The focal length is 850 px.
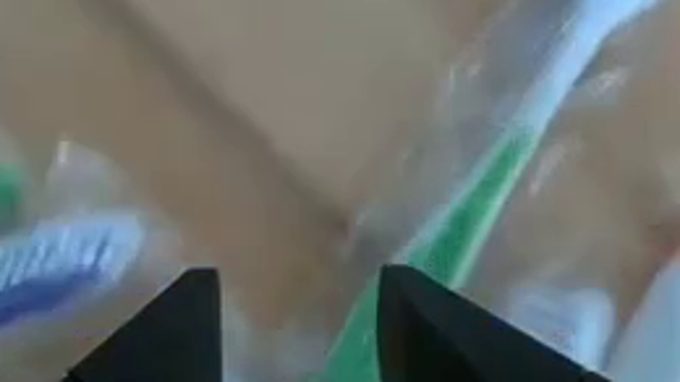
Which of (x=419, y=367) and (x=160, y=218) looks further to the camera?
(x=160, y=218)

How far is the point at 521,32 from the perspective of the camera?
14.4cm

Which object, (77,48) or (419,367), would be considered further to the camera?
(77,48)

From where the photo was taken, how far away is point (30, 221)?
137mm

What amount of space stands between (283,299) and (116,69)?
0.049m

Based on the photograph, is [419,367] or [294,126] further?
[294,126]

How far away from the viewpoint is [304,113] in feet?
0.468

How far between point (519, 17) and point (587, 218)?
35mm

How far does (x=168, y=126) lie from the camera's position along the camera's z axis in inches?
5.61

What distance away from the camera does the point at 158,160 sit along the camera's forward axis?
0.465 ft

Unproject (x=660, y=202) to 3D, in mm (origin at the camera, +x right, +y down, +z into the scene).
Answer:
(50, 2, 140)

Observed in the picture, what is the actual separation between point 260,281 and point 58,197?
0.121 feet

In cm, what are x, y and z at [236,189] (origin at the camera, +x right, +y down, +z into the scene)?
(-1.7, 0.0, 14.1)

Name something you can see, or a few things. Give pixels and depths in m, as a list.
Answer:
- green-and-white toothbrush [529, 150]: 0.139 m

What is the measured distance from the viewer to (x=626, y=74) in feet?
0.469

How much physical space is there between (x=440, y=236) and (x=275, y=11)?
1.85 inches

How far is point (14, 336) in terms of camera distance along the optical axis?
0.137m

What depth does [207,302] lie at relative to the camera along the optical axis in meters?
0.094
